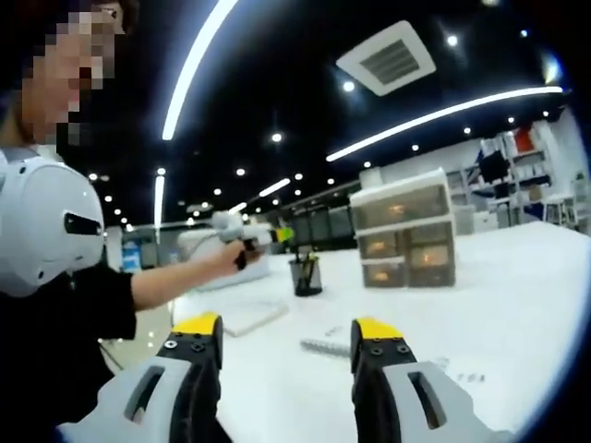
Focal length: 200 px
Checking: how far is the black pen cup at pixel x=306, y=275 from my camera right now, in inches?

Around 19.6 inches.

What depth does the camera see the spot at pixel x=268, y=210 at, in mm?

Around 5985 millimetres.

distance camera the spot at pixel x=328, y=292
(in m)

Around 0.496 metres.

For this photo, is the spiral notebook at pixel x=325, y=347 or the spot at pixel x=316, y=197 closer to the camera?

The spiral notebook at pixel x=325, y=347.

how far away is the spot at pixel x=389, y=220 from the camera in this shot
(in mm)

Around 375 millimetres.

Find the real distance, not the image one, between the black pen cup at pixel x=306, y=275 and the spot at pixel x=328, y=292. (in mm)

Around 76 millimetres.

